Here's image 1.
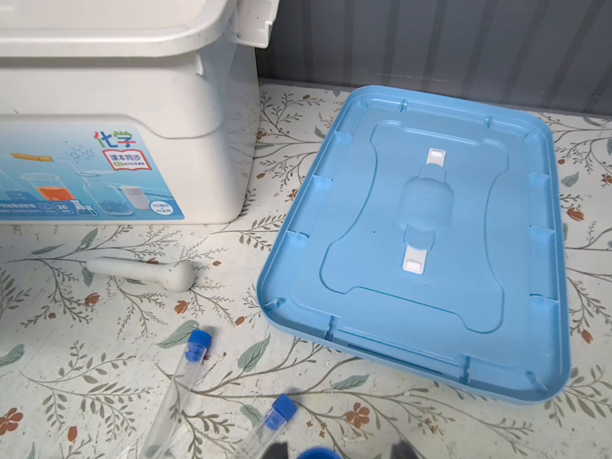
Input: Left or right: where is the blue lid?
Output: right
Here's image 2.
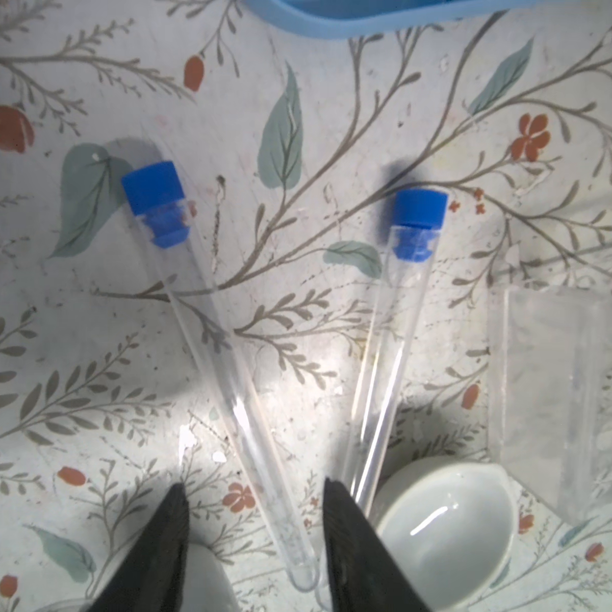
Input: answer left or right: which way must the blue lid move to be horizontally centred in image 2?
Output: left
